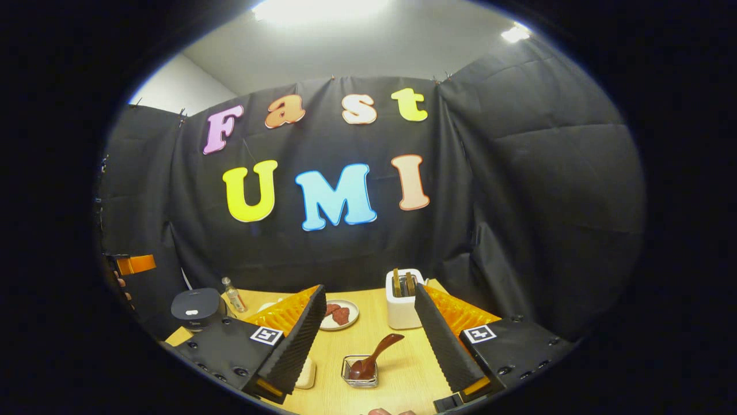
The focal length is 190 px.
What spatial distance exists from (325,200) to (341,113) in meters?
0.559

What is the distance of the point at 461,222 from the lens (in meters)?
0.950

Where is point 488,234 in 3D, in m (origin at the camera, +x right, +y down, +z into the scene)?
(0.630, 0.138, 0.837)

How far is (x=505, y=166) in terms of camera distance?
0.682 meters

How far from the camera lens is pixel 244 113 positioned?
76.9cm

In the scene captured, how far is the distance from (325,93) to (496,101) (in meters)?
0.963

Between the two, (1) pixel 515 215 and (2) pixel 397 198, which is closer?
(1) pixel 515 215

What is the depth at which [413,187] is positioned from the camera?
0.960 metres

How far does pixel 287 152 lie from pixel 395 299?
0.870 metres

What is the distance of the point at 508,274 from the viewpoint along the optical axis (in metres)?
0.652

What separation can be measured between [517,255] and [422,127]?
94.5cm

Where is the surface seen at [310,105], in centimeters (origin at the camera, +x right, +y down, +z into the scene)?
(-34.0, -68.3, 85.2)

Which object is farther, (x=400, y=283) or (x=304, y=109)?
(x=304, y=109)

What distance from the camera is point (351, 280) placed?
0.889m

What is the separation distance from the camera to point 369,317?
22.77 inches

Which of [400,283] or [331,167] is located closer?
[400,283]

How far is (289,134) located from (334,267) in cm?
81.4

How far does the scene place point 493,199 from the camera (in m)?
0.795

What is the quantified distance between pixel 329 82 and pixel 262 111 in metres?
0.455

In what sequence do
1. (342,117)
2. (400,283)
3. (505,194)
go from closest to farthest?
1. (400,283)
2. (505,194)
3. (342,117)

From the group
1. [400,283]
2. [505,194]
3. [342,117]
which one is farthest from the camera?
[342,117]

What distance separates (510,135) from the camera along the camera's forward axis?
60.6cm

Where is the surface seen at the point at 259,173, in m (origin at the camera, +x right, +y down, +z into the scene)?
(-0.553, -0.218, 0.797)
